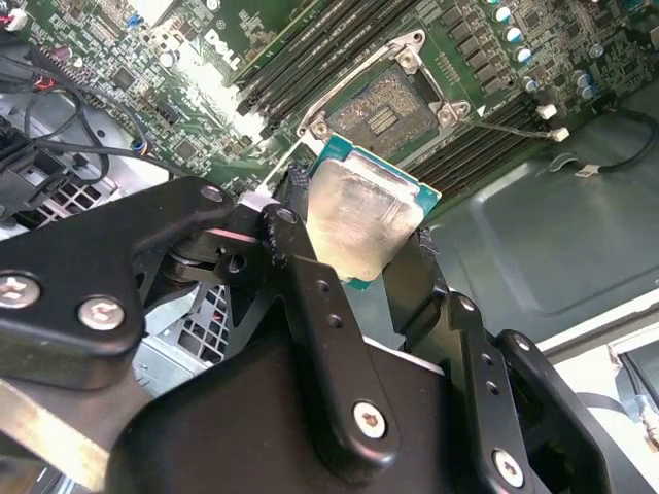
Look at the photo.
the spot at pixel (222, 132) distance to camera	29 centimetres.
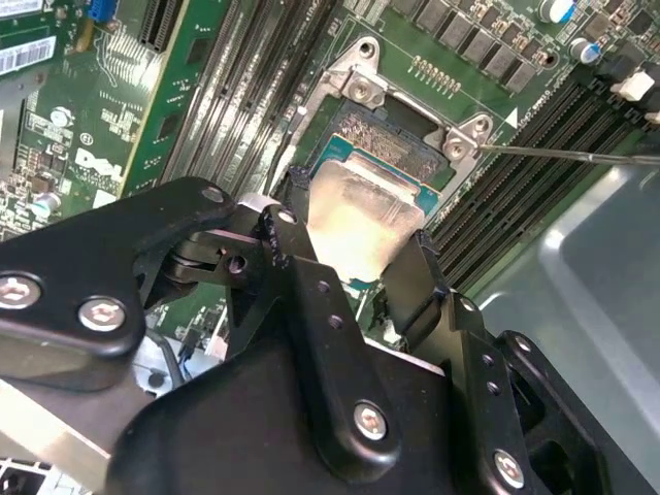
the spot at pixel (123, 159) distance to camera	18 centimetres.
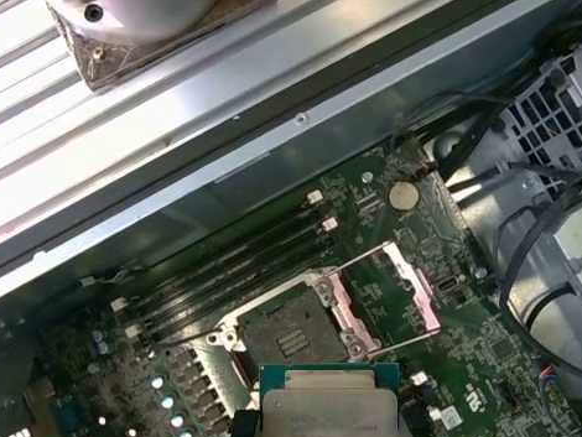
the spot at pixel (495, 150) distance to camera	36 centimetres.
